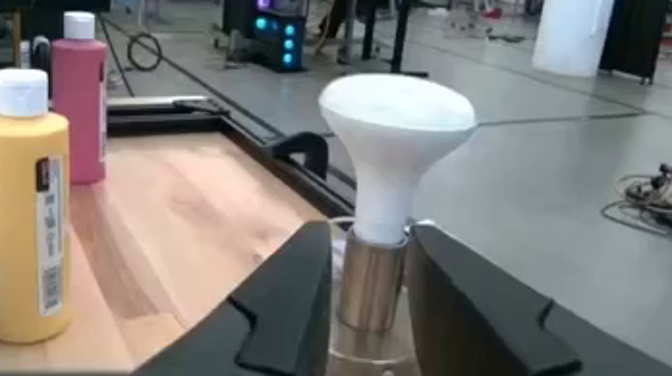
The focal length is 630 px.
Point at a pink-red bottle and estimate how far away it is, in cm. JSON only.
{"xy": [82, 51], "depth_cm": 57.6}
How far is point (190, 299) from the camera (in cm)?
44.4
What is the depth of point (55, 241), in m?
0.369
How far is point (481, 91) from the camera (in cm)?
540.1
